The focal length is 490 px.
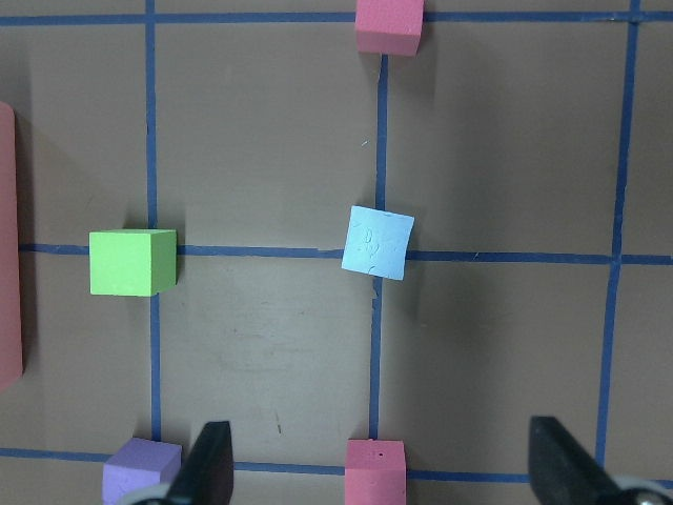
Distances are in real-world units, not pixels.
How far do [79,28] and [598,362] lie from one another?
63.9 cm

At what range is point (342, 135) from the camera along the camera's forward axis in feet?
1.633

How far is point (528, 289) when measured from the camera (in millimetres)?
501

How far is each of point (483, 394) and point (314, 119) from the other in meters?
0.335

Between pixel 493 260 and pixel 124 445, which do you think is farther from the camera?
pixel 124 445

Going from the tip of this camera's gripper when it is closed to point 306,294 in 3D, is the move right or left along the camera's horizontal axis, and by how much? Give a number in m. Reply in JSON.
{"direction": "left", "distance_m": 0.047}

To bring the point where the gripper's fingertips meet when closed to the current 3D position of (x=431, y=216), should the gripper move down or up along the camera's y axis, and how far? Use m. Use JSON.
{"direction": "up", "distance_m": 0.097}

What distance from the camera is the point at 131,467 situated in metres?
0.493

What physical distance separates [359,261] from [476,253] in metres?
0.133

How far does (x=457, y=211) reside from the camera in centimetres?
49.8

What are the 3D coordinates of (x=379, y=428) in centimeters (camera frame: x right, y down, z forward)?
(4.3, 18.7, 52.4)

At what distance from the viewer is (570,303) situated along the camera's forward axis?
19.66 inches

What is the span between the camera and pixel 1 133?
0.498m

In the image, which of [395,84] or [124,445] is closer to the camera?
[395,84]

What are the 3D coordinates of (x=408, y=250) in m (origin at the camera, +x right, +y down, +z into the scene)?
(0.072, -0.004, 0.505)

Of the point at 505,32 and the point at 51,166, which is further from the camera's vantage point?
the point at 51,166

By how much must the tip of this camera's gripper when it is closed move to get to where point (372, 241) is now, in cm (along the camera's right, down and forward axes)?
(1.8, -6.9, 28.7)

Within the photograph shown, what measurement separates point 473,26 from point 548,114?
0.113 meters

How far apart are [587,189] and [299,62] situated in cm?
31.7

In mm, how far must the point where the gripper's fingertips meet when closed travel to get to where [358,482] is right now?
352

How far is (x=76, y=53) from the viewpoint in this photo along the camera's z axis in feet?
1.661

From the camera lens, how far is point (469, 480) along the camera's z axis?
524 mm

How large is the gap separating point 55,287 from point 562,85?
0.570 m

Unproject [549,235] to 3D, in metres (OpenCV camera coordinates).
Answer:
(0.213, -0.020, 0.494)

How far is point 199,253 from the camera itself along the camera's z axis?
51.8 centimetres
